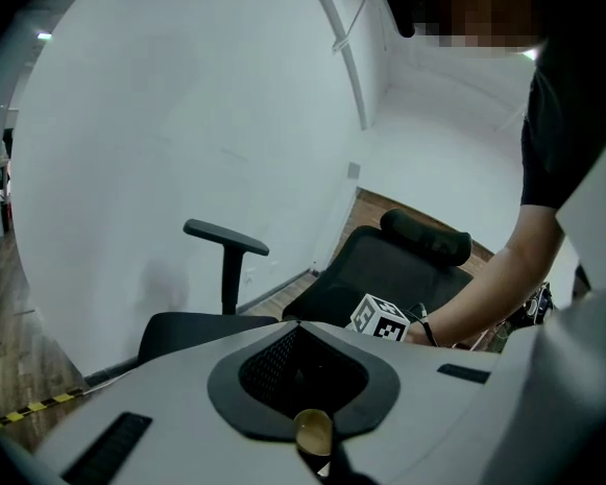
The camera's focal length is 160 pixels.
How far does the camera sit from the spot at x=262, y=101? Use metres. 0.535
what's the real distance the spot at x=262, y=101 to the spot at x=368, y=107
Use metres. 1.550
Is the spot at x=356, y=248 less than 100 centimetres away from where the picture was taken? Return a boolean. True
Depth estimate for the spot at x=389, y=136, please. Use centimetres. 172.6
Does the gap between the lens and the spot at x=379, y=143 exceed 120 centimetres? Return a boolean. True
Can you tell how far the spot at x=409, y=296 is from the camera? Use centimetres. 48.0
